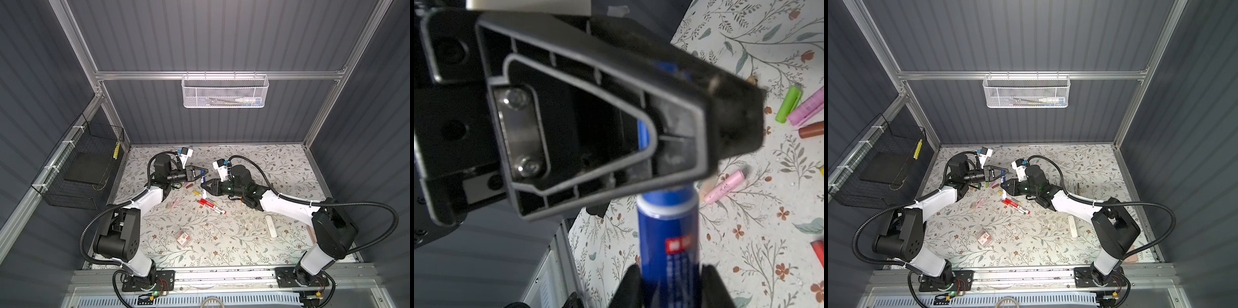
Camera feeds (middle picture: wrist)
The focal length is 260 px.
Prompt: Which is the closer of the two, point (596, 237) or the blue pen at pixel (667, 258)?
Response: The blue pen at pixel (667, 258) is in front.

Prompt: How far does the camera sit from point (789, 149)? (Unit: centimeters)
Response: 25.4 cm or so.

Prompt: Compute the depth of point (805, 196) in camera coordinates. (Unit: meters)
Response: I'd say 0.227 m.

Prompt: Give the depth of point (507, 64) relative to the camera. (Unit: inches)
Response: About 3.2 in from the camera.

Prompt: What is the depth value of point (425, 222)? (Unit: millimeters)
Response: Estimated at 191 mm.

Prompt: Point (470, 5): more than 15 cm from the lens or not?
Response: no

